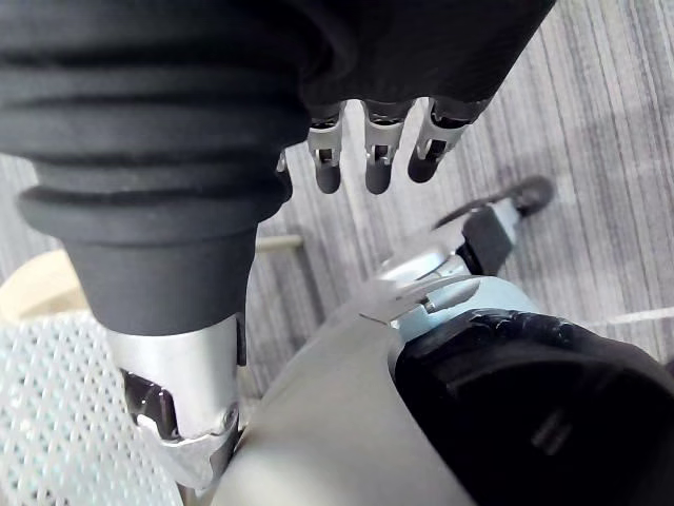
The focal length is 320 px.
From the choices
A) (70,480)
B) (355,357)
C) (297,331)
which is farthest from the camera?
(297,331)

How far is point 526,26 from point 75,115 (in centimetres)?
8.9

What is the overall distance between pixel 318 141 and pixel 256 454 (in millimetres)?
130

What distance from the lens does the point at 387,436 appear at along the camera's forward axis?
0.060 metres

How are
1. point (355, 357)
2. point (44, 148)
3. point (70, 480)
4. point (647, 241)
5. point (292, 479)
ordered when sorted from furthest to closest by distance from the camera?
point (647, 241) → point (70, 480) → point (355, 357) → point (292, 479) → point (44, 148)

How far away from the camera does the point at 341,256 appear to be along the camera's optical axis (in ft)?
2.247

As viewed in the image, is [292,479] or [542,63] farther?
[542,63]

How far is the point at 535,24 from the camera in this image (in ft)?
0.238

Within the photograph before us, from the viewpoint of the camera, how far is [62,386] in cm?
27.7

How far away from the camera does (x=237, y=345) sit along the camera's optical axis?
2.58 inches

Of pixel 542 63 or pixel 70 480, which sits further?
pixel 542 63

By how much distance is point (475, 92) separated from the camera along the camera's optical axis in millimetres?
93

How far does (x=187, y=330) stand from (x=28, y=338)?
0.311 meters

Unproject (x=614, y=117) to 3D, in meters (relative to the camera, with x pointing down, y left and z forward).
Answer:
(-0.218, -0.424, 0.468)

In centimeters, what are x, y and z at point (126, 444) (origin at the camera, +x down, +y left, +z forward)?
(17.5, 19.6, 30.9)

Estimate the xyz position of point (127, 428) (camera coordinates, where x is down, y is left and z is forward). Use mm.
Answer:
(162, 198, 314)

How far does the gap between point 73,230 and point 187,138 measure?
21 mm

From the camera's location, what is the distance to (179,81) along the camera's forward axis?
40mm

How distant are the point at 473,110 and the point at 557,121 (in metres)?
0.519

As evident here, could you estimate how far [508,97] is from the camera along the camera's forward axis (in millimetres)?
523

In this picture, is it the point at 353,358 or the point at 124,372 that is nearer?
the point at 124,372

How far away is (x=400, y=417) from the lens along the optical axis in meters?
0.063

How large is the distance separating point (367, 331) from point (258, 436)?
4.0 centimetres
